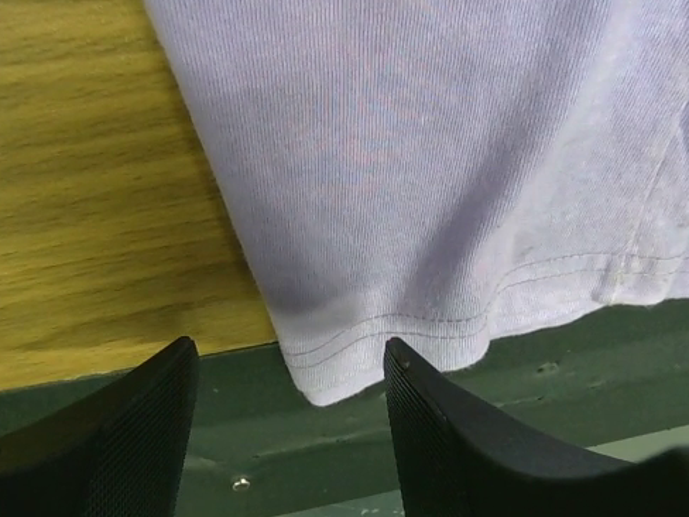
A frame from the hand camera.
Under 3.5in from my fingertips to the fabric at pixel [473, 140]?
=> Yes.
